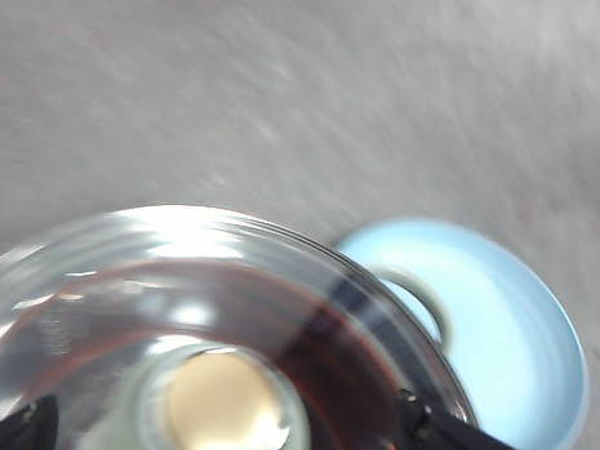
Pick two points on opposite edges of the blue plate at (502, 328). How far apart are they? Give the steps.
Real span ≈ 19.5 cm
Opposite edges: (403, 219), (576, 434)
Span in the image = √((576 - 403)² + (434 - 219)²) = 276 px
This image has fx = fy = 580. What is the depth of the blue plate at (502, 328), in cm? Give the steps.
Distance = focal length × real span / span in the image = 580 × 19.5 / 276 = 41.0 cm
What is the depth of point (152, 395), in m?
0.185
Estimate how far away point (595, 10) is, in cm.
70.3
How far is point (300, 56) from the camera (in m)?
0.572
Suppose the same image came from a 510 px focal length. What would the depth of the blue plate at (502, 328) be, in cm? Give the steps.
Distance = focal length × real span / span in the image = 510 × 19.5 / 276 = 36.0 cm
